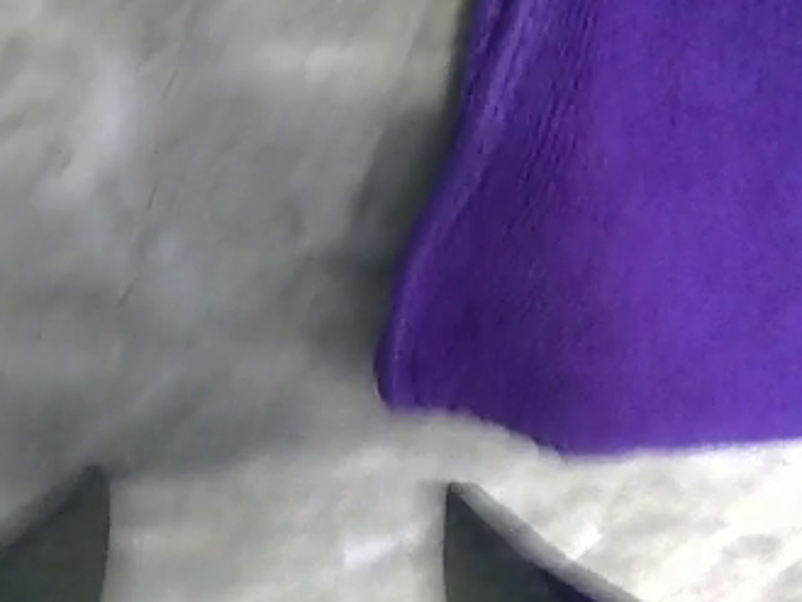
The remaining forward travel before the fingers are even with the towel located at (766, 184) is 3.7 centimetres.
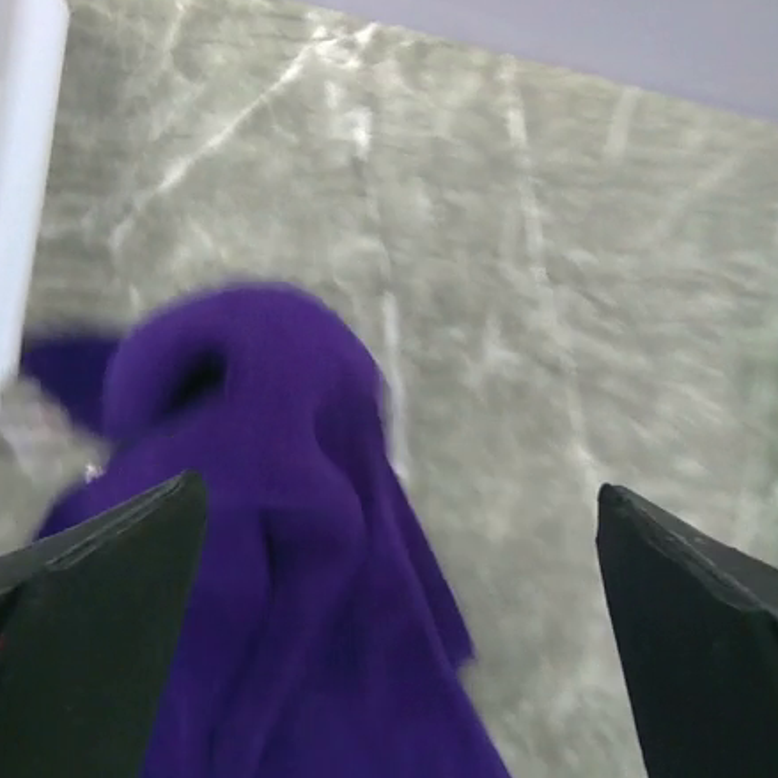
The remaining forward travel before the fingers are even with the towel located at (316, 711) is 1.9 centimetres.
